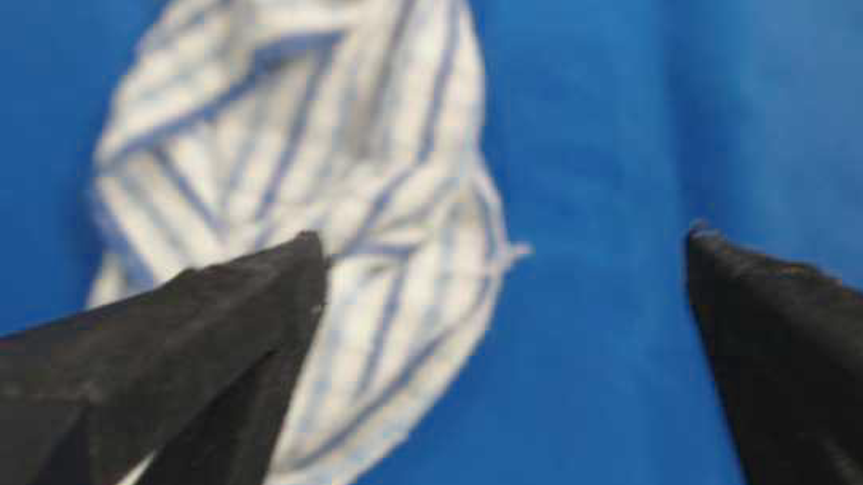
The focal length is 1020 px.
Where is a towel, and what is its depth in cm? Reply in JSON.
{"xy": [305, 117], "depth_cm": 33.4}
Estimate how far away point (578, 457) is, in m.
0.328
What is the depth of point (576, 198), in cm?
35.4
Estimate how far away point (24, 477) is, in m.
0.089
